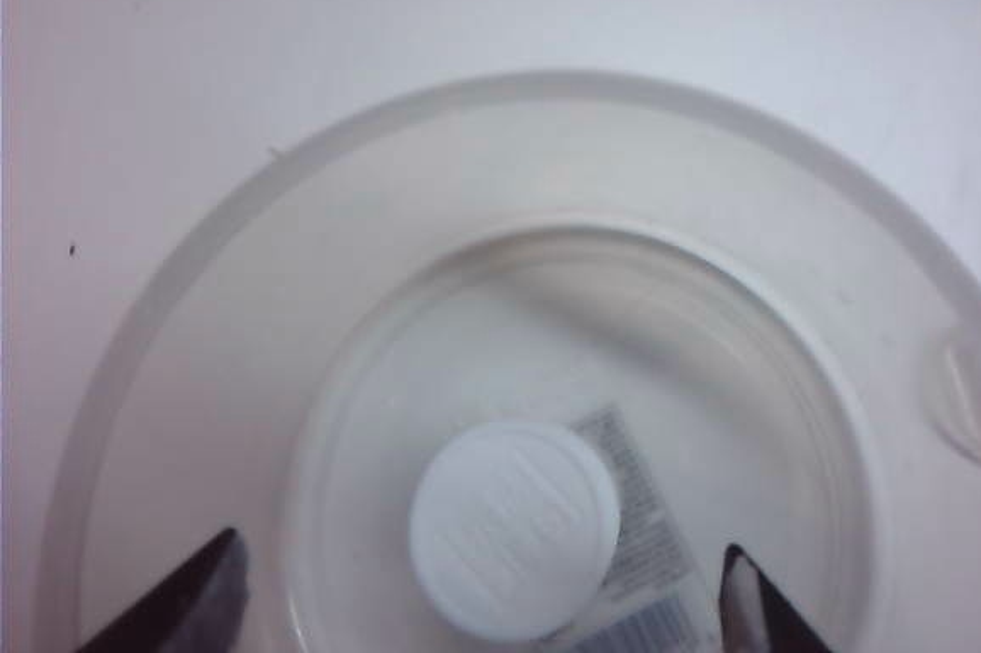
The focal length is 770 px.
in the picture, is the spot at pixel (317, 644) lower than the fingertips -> Yes.
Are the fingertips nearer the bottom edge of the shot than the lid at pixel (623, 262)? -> Yes.
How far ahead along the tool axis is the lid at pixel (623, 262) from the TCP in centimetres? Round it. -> 10 centimetres ahead.
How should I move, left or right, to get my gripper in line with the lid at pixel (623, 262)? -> Right, as far as I can tell.
